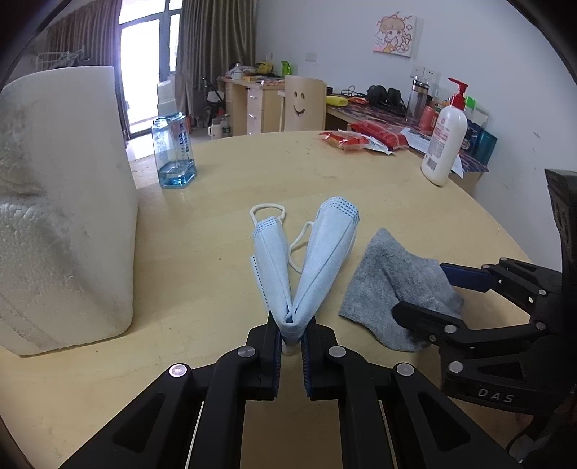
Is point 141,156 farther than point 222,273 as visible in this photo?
Yes

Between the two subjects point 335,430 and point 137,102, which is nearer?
point 335,430

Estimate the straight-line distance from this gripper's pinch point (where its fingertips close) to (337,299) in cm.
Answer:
4.0

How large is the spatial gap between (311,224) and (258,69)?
106.32 inches

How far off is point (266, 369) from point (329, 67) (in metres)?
1.90

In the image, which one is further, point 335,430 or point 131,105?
point 131,105

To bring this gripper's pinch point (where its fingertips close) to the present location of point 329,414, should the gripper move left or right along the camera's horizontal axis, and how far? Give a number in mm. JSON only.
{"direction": "right", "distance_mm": 22}

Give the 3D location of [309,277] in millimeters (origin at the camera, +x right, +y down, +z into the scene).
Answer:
(9, 12, 99)

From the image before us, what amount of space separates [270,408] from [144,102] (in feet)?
12.44

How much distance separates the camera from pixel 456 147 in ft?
0.84

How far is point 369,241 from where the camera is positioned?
19.7cm

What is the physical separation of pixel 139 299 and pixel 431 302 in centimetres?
21.6

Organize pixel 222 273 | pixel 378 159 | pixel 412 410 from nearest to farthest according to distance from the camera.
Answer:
pixel 412 410 < pixel 222 273 < pixel 378 159

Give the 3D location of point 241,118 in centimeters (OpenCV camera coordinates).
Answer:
(-50.5, -139.6, 198.9)

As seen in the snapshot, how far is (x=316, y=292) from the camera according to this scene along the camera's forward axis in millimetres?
97

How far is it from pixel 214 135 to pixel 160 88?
2394 millimetres

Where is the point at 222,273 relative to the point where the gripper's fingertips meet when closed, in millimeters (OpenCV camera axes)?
(-50, -19, 28)

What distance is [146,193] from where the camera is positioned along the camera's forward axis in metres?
0.22

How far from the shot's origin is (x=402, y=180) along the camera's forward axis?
30.4cm

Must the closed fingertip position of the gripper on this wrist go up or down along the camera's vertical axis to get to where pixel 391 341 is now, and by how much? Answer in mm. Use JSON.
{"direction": "down", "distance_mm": 25}

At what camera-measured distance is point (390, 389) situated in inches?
2.38

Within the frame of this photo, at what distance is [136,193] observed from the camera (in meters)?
0.20

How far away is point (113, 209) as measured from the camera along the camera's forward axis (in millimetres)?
124

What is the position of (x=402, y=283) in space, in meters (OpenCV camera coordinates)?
(0.082, 0.023, 0.146)

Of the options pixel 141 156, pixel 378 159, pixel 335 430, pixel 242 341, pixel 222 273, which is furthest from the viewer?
pixel 141 156

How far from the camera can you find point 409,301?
0.14 meters

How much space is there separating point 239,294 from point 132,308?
3.16 inches
